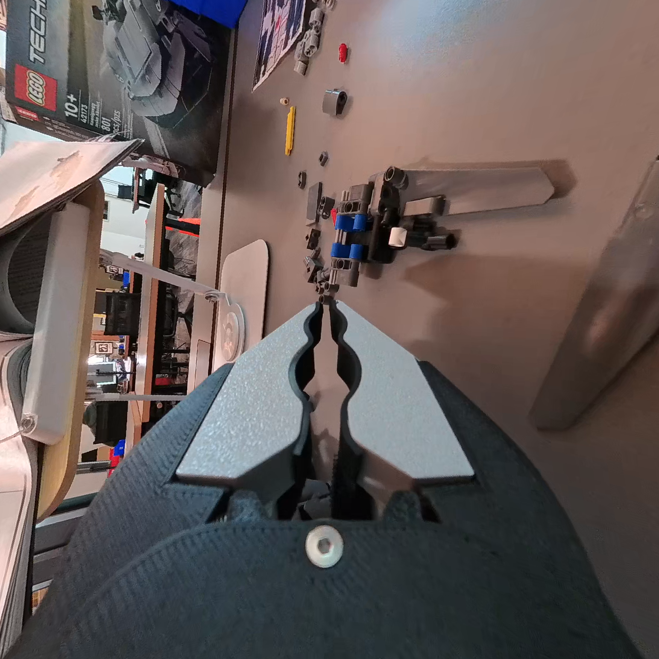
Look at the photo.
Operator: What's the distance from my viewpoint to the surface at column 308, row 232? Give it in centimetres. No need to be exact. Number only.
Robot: 26
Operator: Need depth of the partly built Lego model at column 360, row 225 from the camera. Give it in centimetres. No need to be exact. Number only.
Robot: 17
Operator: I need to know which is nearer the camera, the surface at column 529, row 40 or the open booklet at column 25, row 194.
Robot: surface at column 529, row 40
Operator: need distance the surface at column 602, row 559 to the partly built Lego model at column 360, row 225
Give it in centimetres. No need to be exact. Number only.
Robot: 17
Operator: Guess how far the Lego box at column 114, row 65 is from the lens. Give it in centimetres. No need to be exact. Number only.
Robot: 44
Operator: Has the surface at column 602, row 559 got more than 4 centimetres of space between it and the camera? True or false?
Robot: true
